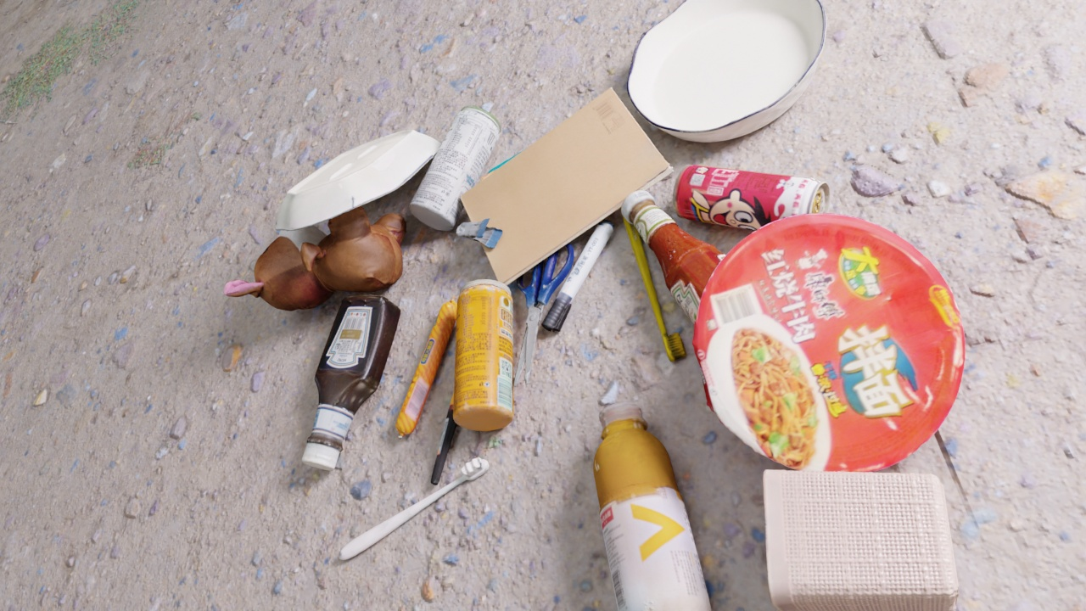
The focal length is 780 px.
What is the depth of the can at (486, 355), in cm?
77.5
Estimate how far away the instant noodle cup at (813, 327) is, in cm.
59.0
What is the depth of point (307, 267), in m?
0.858
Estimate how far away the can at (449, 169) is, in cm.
92.8
